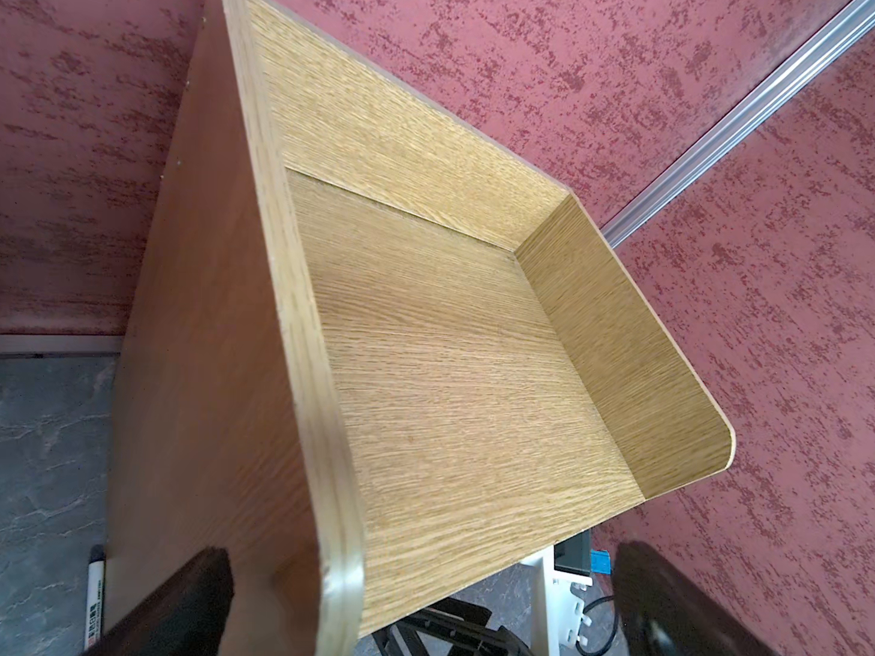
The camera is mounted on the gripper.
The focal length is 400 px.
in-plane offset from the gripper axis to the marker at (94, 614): Left 269 millimeters and down 250 millimeters.
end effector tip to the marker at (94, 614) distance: 391 millimeters.
